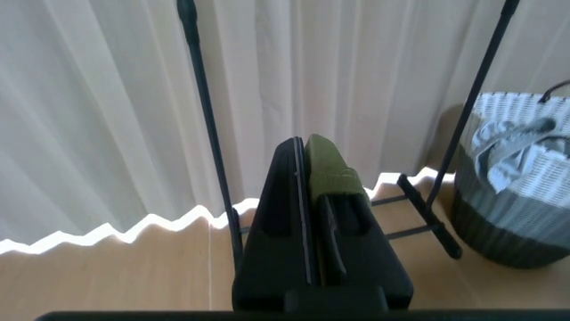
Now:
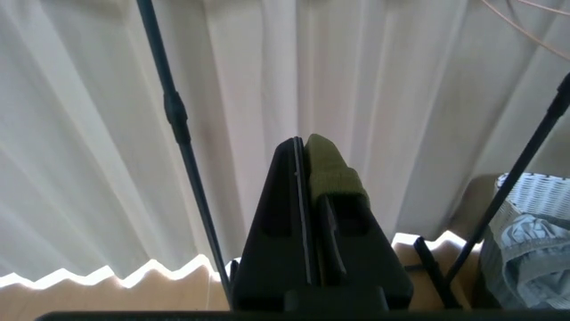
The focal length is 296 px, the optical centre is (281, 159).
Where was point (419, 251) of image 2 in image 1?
[403, 187]
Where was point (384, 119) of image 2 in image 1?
[364, 46]
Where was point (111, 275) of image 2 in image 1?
[111, 232]
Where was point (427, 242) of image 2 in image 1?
[408, 178]
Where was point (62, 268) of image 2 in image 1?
[59, 231]
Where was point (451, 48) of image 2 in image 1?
out of view
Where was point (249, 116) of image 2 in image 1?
[243, 46]
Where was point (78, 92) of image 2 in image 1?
[84, 14]
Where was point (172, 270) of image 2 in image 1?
[172, 220]
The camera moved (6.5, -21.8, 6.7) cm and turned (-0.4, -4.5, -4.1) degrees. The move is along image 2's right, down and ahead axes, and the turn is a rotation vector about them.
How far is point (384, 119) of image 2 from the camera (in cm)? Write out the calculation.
In image 1: (364, 46)
Lens distortion: small
Without the rotation = (364, 46) rotated by (0.4, 4.5, 4.1) degrees = (398, 48)
Parallax in y = 48 - 119 = -71 px
Pixels from centre = 48 - 159 = -111 px
Depth = (focal length · move down - pixels from centre · move ahead) / parallax = (296 · (-21.8) - (-111) · 6.7) / (-71) = (-6452.8 - (-743.7)) / (-71) = -5709.1 / (-71) = 80.4 cm
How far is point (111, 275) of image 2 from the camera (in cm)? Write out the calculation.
In image 1: (111, 232)
Lens distortion: small
Without the rotation = (111, 232) rotated by (0.4, 4.5, 4.1) degrees = (136, 216)
Parallax in y = 216 - 275 = -59 px
Pixels from centre = 216 - 159 = 57 px
Depth = (focal length · move down - pixels from centre · move ahead) / parallax = (296 · (-21.8) - 57 · 6.7) / (-59) = (-6452.8 - 381.9) / (-59) = -6834.7 / (-59) = 115.8 cm
